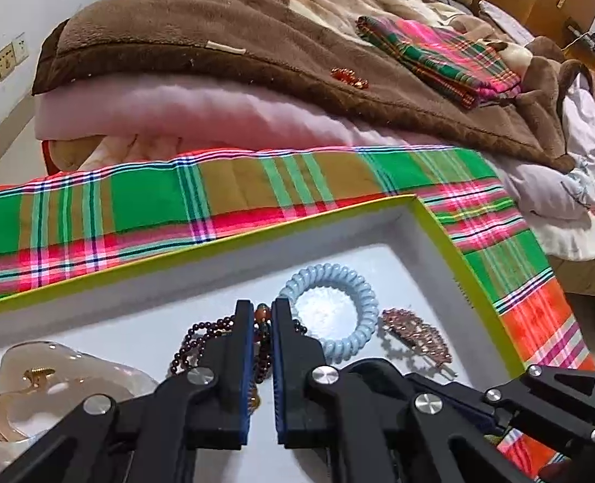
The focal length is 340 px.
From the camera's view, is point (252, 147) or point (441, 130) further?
point (441, 130)

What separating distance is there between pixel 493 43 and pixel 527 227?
77.0 centimetres

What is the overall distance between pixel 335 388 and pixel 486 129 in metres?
0.498

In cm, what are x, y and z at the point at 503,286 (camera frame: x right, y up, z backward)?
(16.1, -3.7, -22.5)

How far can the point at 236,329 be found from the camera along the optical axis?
10.0cm

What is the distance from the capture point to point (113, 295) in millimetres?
139

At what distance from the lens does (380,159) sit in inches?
10.48

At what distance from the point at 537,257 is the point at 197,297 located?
11.42 inches

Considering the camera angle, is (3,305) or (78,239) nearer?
(3,305)

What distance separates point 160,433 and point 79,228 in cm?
15.2

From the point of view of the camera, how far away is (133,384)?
103mm

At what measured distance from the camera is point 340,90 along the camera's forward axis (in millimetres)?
348

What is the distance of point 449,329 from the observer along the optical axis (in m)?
0.190

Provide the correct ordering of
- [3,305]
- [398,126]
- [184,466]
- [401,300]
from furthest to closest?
[398,126]
[401,300]
[3,305]
[184,466]

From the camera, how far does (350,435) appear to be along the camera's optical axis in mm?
62

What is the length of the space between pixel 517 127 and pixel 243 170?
22.68 inches

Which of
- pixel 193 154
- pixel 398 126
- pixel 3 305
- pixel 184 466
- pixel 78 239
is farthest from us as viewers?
pixel 398 126

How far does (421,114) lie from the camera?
377 mm

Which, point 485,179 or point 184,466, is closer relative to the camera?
point 184,466

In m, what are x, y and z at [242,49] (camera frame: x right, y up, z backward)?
(-0.051, 0.193, -0.295)

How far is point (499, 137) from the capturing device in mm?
428

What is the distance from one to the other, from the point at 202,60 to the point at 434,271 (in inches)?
10.54

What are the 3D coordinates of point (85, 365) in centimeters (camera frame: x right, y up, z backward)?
(-7.5, -4.7, -9.8)
